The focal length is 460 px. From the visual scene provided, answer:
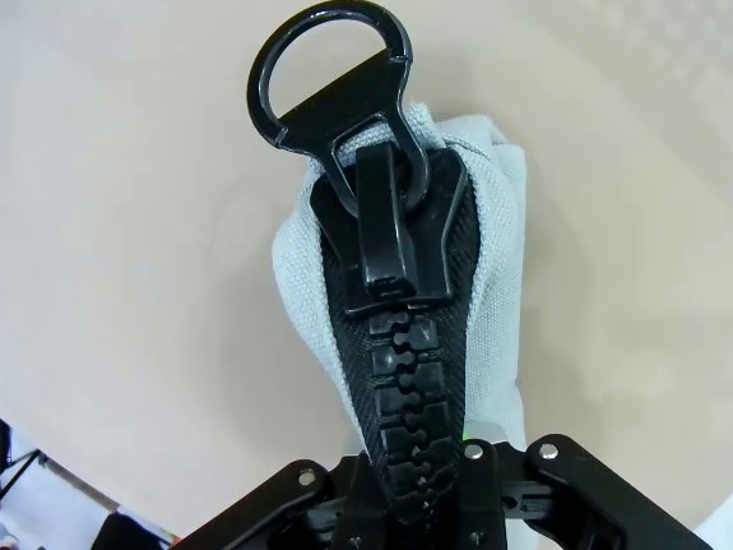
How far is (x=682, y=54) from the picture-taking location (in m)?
0.140

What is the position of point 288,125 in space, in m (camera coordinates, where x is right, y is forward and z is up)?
(-0.018, 0.103, 0.035)

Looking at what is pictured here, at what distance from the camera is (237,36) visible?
151 mm

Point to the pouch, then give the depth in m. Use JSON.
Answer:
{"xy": [485, 252], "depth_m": 0.100}

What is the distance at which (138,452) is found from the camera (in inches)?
8.85

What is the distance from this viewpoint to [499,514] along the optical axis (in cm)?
7.7

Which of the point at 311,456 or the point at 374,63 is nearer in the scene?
the point at 374,63

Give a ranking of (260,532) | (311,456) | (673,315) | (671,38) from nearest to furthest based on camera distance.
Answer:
(260,532)
(671,38)
(673,315)
(311,456)

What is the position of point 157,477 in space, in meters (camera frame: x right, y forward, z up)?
(-0.121, 0.231, -0.116)

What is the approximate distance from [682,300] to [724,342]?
0.043 meters

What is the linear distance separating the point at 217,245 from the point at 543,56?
14.5 cm

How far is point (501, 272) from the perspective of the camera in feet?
0.365

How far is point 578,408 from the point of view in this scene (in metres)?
0.198

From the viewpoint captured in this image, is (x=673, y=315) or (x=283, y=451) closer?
(x=673, y=315)

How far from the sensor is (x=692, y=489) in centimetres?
21.8

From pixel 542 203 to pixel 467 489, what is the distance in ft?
0.379

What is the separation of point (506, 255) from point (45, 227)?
201 millimetres

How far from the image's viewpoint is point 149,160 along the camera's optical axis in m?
0.169
